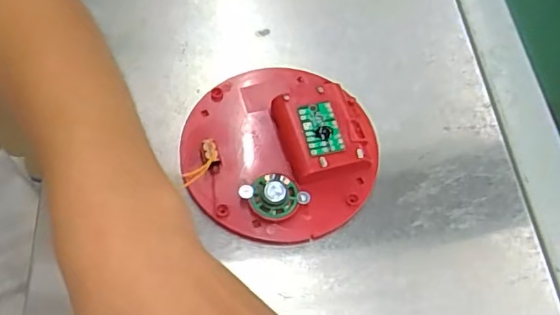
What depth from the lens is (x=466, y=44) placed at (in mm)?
388

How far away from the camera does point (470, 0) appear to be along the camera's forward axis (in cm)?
41.1

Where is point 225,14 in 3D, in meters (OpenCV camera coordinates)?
(-0.041, -0.107, 0.393)

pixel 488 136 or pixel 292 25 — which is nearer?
pixel 488 136

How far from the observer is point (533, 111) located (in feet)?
1.196

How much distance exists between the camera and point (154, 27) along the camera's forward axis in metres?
0.385

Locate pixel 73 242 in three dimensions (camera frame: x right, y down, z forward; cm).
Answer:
(-7.7, 3.2, 19.5)

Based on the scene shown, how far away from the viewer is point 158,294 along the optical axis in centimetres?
18.7

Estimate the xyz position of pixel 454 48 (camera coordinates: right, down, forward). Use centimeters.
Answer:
(12.8, -8.0, 38.5)

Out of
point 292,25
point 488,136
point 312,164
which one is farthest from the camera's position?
point 292,25

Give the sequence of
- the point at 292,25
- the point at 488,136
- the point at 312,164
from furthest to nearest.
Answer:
the point at 292,25
the point at 488,136
the point at 312,164

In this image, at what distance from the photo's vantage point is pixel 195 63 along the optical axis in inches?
14.58

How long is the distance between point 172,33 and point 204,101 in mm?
68

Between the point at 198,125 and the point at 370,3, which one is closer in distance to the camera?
the point at 198,125

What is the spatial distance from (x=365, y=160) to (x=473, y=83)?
11.3 cm

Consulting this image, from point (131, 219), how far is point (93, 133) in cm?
4.8

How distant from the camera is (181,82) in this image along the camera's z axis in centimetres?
36.1

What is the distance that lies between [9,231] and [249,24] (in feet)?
0.781

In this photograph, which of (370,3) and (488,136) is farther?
(370,3)

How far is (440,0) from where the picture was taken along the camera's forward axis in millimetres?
404

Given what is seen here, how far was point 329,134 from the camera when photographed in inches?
12.62

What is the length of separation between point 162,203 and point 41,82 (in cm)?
8.5
